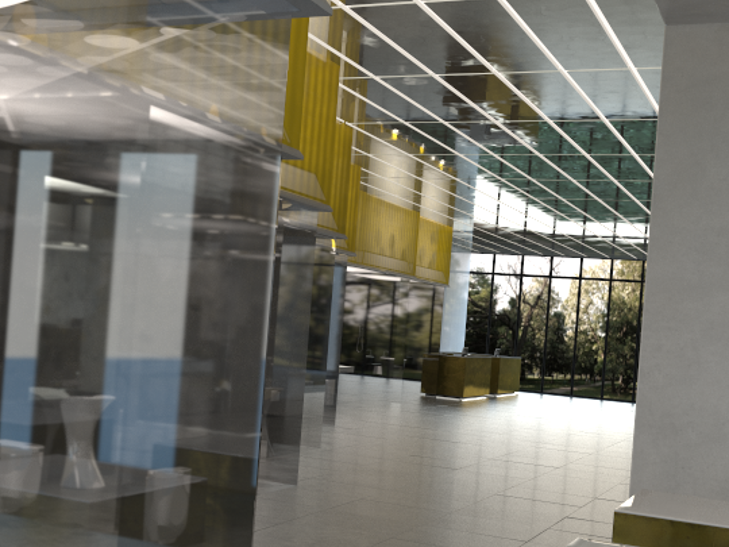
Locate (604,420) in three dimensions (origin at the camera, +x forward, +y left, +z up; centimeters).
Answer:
(3683, -711, -450)

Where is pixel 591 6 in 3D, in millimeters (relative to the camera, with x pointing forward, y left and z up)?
(13207, -2399, 2874)

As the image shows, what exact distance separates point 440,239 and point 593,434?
35.4 feet

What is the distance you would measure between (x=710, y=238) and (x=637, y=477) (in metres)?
2.33

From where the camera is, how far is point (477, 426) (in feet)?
98.4

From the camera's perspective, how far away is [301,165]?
15.3 metres

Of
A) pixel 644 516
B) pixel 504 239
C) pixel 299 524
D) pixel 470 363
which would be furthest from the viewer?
pixel 504 239

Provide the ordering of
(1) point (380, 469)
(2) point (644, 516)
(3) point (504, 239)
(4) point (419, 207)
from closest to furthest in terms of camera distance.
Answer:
(2) point (644, 516) → (1) point (380, 469) → (4) point (419, 207) → (3) point (504, 239)

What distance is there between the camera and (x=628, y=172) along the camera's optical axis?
83.0 ft

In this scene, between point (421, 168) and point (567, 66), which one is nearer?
point (567, 66)

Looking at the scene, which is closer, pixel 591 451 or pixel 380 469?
pixel 380 469

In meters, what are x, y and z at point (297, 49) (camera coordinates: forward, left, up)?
(11.08, 0.64, 2.12)

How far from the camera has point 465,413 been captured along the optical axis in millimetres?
34116

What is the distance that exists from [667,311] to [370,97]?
823 centimetres

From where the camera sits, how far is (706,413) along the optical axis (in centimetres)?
1134

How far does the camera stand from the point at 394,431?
26.2 m

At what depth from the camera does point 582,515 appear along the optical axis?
52.9 feet

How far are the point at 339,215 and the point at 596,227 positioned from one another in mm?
18101

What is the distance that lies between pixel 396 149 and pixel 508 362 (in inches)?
973

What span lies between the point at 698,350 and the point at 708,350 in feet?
0.26

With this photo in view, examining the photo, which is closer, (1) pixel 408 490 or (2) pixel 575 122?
(1) pixel 408 490

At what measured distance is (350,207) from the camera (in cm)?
2616

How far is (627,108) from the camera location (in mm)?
18592
